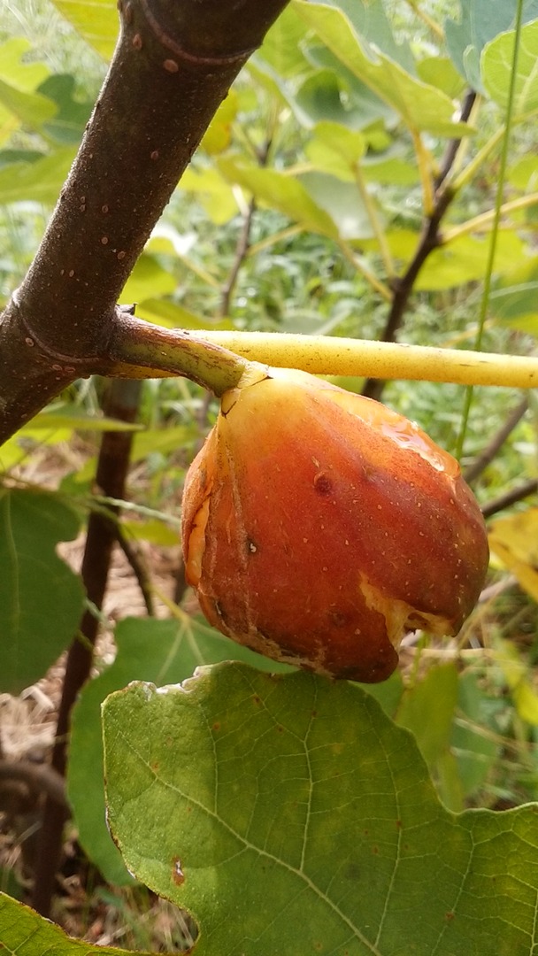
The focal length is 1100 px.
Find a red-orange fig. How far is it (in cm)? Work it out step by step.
Position in the image: (329, 528)
Opposite edges: (211, 433), (455, 631)
Size in the image = √((455 - 211)² + (631 - 433)²) = 314 px
Real size ≈ 5.0 cm
Depth = focal length × real size / size in the image = 1100 × 5.0 / 314 = 17.5 cm
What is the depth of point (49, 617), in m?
0.28
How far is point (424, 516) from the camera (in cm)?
17.6
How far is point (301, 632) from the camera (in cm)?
17.5
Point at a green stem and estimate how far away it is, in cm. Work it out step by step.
Position in the image: (171, 356)
Opposite edges: (110, 342), (243, 372)
Size in the image = √((243 - 110)² + (372 - 342)²) = 136 px
Real size ≈ 2.1 cm
Depth = focal length × real size / size in the image = 1100 × 2.1 / 136 = 17.0 cm
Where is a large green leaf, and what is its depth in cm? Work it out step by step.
Position in the image: (133, 665)
Opposite edges: (81, 844), (184, 614)
Size in the image = √((184 - 81)² + (844 - 614)²) = 252 px
Real size ≈ 6.5 cm
Depth = focal length × real size / size in the image = 1100 × 6.5 / 252 = 28.4 cm
